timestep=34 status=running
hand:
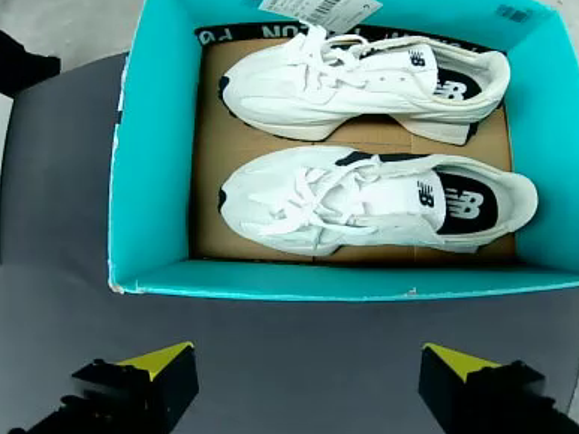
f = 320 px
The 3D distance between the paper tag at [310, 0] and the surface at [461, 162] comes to 21.9 centimetres.
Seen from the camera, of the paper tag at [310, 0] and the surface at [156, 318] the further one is the surface at [156, 318].
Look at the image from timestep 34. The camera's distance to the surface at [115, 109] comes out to 36.7 centimetres.
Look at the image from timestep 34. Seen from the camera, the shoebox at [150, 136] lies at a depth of 24.6 centimetres.
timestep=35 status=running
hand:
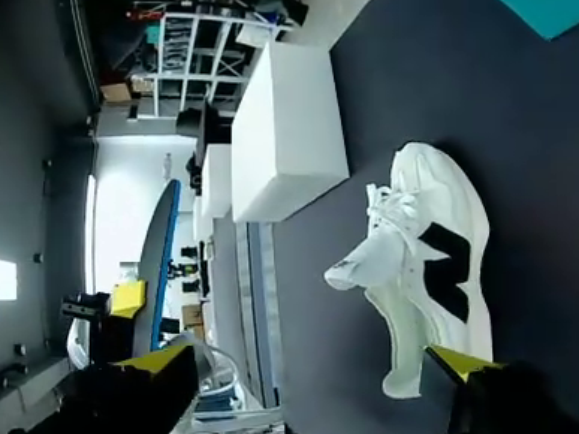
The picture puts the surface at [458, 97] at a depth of 32.2 centimetres.
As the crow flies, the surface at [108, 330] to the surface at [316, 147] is 43.3 centimetres.
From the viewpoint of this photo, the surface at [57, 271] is 373.8 centimetres away.
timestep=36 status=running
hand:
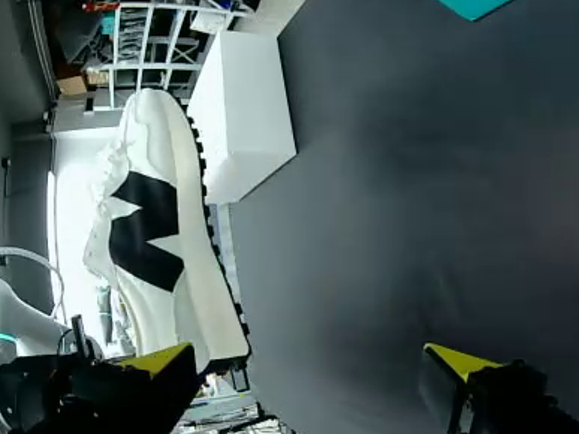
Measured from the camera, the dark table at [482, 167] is 27.7 centimetres away.
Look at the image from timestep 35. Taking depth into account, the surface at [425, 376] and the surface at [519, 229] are 24.7 centimetres apart.
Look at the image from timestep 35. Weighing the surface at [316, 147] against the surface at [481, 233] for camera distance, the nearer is the surface at [481, 233].
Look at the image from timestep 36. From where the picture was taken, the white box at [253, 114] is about 57.5 centimetres away.
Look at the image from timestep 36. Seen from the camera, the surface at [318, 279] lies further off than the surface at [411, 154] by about 20.7 centimetres.
